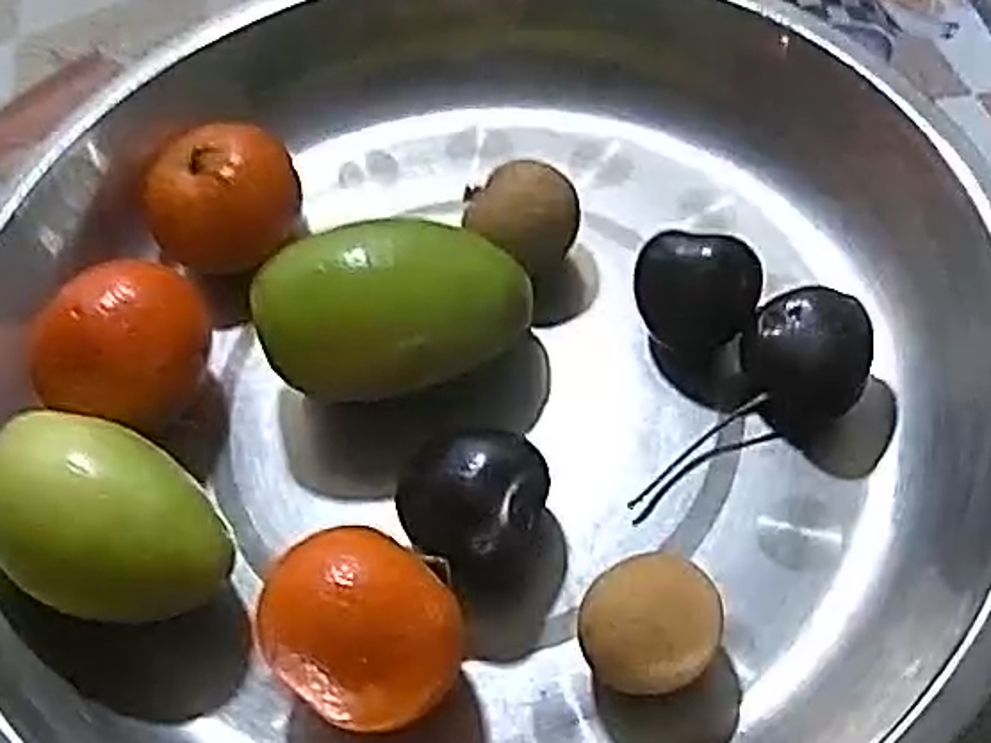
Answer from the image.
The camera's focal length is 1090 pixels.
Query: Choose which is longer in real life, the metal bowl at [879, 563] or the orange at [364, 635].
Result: metal bowl
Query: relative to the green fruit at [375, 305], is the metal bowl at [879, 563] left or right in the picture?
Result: right
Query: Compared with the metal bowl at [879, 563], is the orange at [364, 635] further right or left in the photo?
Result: left
